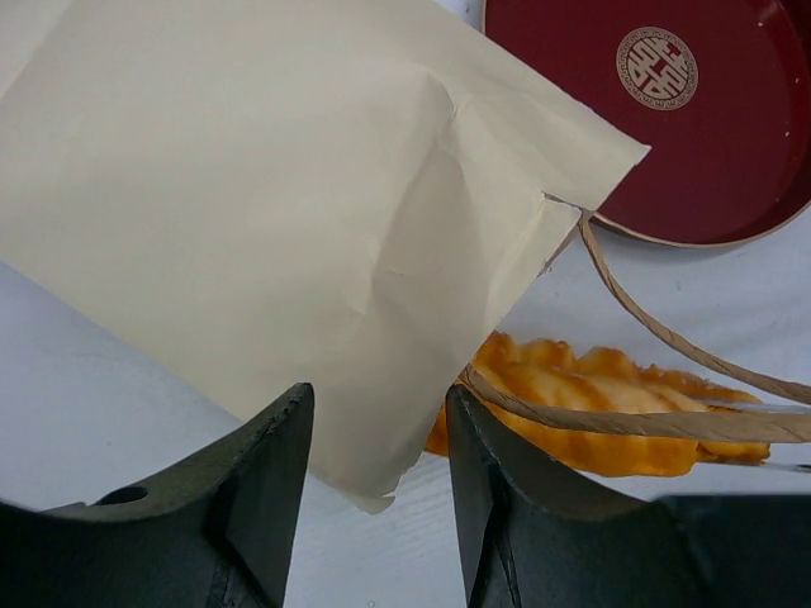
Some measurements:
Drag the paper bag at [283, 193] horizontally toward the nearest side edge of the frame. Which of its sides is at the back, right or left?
right
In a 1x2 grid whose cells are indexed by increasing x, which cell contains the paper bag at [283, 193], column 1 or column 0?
column 0
